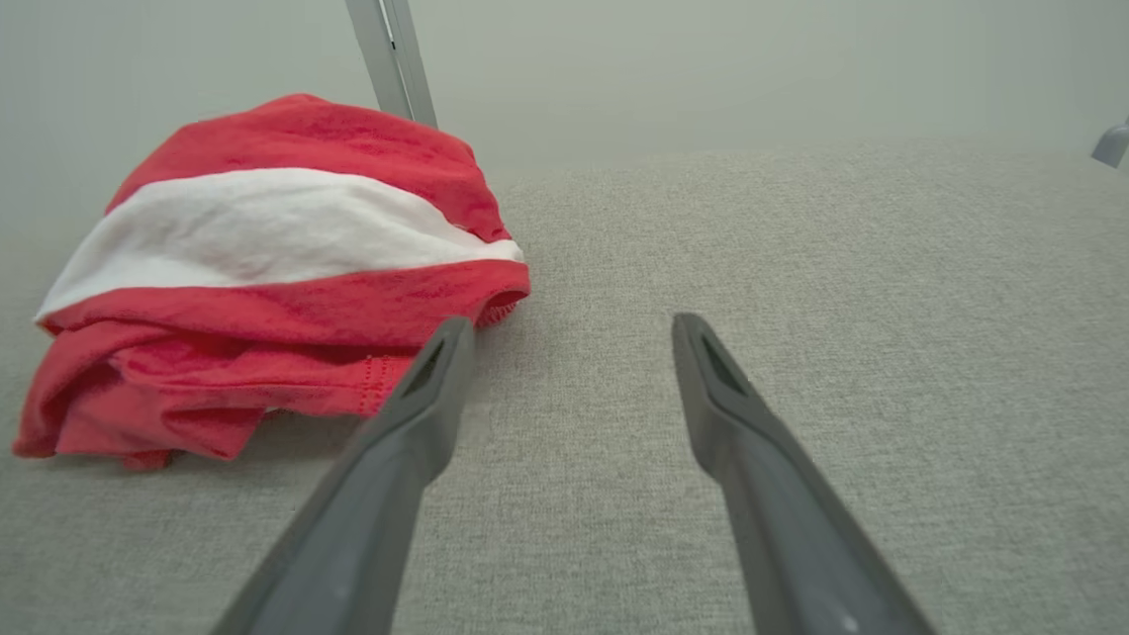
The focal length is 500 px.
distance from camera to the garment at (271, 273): 16cm
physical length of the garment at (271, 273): 17cm
